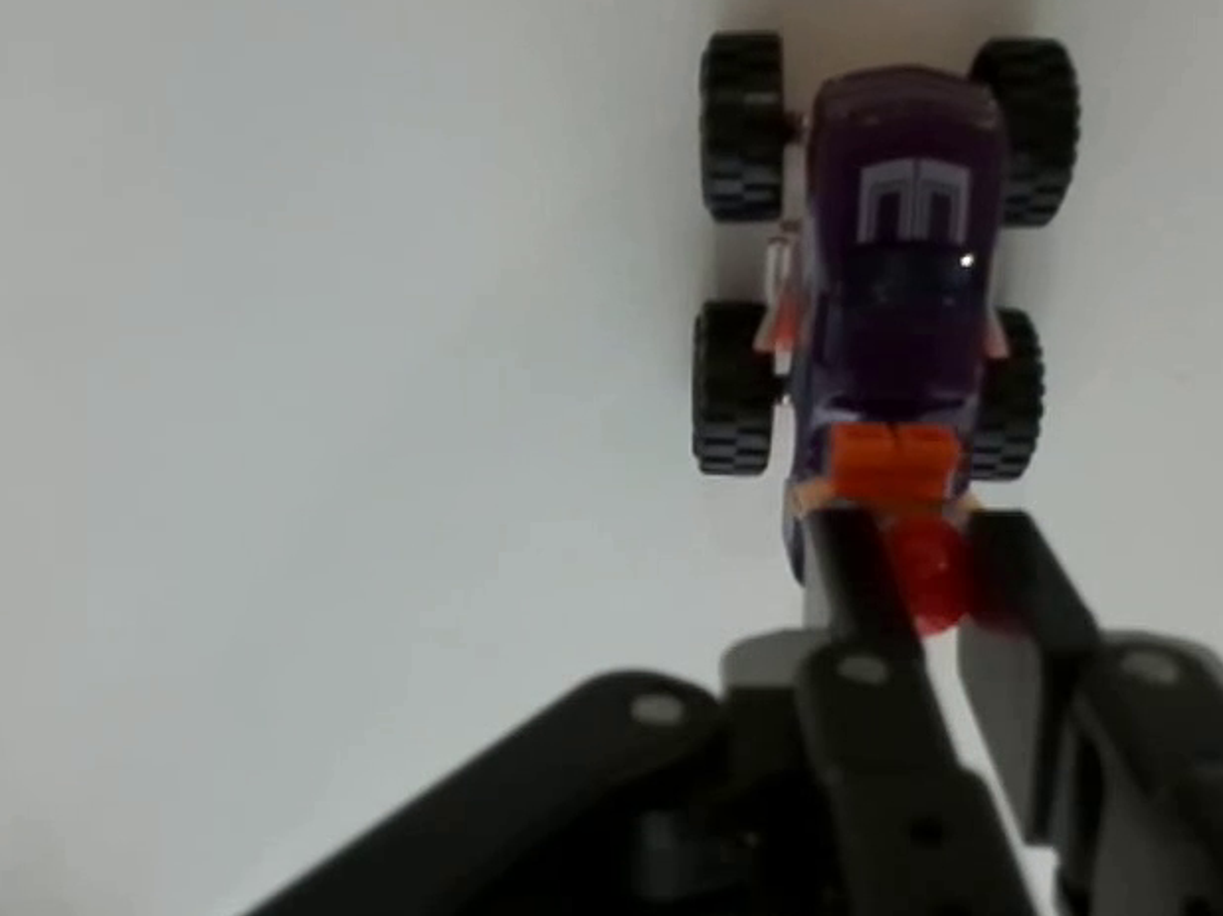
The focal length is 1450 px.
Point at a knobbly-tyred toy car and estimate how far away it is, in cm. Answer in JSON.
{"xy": [881, 341], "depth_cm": 19.1}
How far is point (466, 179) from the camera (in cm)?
22.8
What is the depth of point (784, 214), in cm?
21.7
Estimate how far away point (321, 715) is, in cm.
26.1
